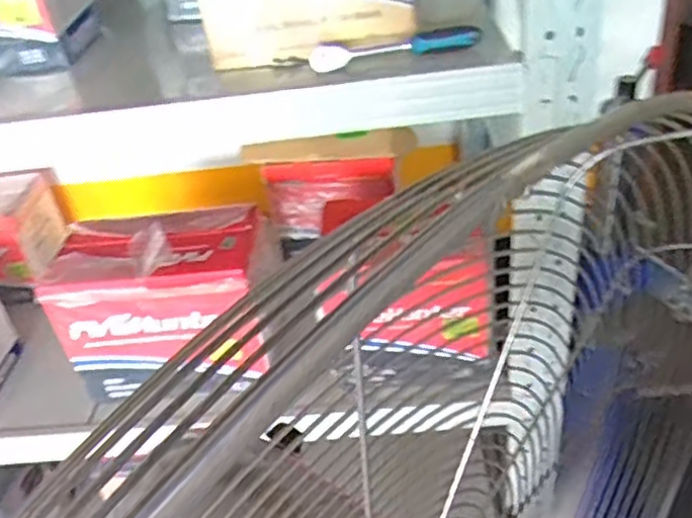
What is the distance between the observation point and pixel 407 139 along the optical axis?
1067 mm

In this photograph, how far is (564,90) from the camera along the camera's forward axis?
0.698 meters

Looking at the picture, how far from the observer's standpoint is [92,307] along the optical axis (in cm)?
95.4

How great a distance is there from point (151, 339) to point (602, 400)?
86.9cm

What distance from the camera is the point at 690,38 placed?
2.105 meters

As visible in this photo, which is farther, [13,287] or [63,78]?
[13,287]

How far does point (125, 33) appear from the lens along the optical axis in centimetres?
128.1

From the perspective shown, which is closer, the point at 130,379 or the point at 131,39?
the point at 130,379

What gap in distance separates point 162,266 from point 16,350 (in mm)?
456

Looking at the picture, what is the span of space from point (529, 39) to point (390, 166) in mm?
456

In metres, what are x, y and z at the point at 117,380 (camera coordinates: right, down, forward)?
(-0.360, 0.192, 1.043)

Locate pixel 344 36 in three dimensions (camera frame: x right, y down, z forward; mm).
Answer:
(-2, -256, 760)

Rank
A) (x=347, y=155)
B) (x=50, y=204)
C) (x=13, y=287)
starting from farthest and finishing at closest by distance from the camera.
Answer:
(x=50, y=204)
(x=13, y=287)
(x=347, y=155)

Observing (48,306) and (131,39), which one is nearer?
(48,306)

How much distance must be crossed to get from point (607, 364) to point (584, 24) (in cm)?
78.0

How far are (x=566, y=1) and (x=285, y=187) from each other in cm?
63.1

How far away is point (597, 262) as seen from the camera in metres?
1.154

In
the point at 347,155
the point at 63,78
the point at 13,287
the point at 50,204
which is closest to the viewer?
the point at 63,78

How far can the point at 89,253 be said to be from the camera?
39.06 inches

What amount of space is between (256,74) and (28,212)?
75.1 cm

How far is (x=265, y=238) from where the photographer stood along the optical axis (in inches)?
43.51

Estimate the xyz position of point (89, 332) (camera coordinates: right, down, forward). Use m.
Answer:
(-0.381, 0.109, 0.981)

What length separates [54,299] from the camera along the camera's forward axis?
940 mm
